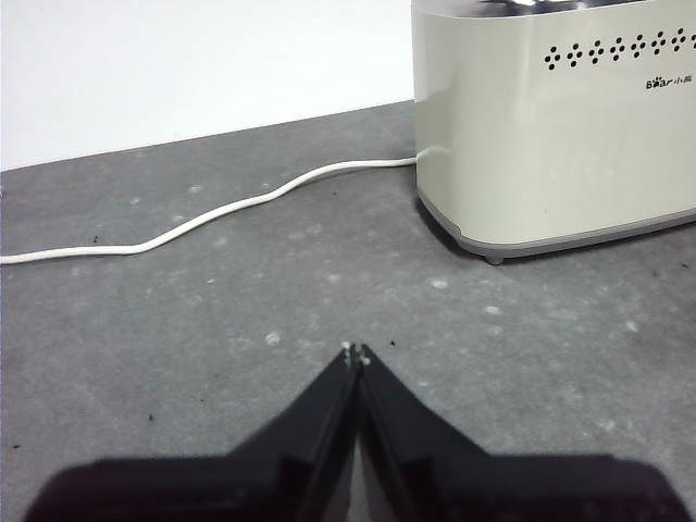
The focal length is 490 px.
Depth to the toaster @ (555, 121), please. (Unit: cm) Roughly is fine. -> 30
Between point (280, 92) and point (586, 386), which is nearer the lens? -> point (586, 386)
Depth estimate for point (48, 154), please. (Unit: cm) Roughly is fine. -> 68
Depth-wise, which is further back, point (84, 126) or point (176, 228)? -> point (84, 126)
